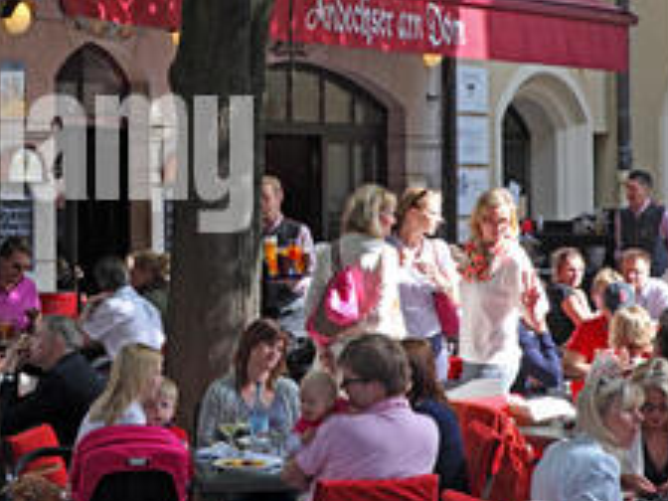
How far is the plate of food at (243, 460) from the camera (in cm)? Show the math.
Opposite edges: (212, 459), (283, 462)
True span ≈ 28.4 cm
Apparent span = √((283 − 212)² + (462 − 459)²) = 71 px
Focal length ≈ 1970 px
Depth = focal length × true span / apparent span = 1970 × 28.4 / 71 = 788.0 cm
